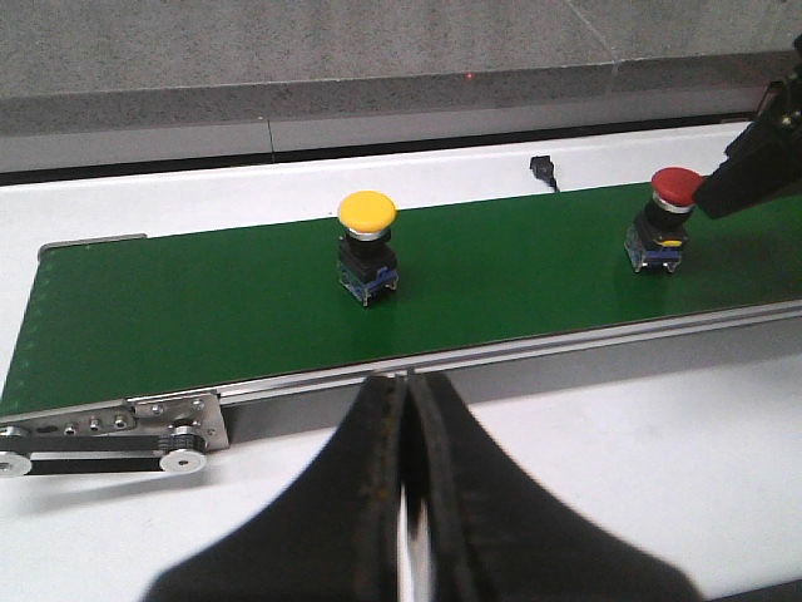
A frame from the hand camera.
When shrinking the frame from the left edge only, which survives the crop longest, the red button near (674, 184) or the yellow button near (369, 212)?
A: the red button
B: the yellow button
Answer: A
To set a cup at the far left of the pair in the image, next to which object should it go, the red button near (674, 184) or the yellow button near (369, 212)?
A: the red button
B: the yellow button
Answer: B
